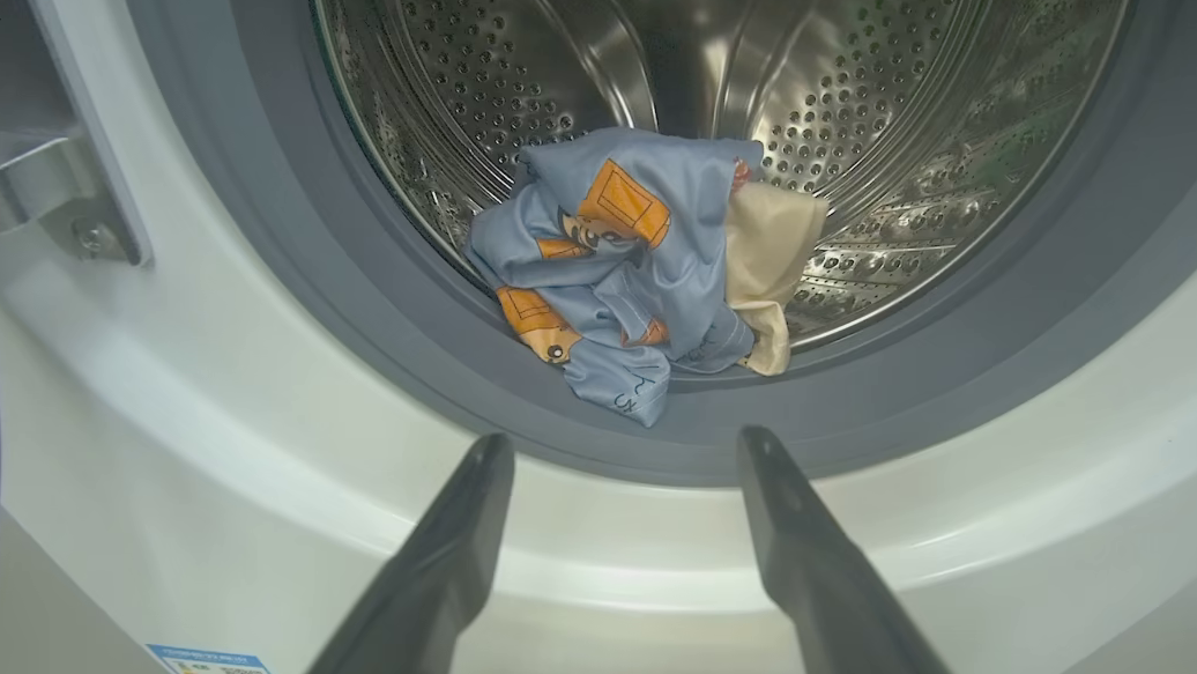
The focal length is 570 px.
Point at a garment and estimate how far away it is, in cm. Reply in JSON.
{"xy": [597, 249], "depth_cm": 23.7}
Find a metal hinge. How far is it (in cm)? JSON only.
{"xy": [43, 187], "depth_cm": 13.5}
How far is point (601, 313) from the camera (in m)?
0.248
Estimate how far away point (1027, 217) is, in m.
0.217
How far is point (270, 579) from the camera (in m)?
0.251
